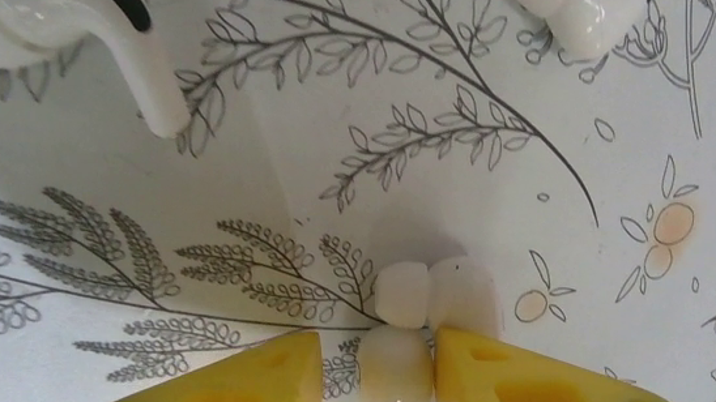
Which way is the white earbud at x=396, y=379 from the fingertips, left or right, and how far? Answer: 3 mm right
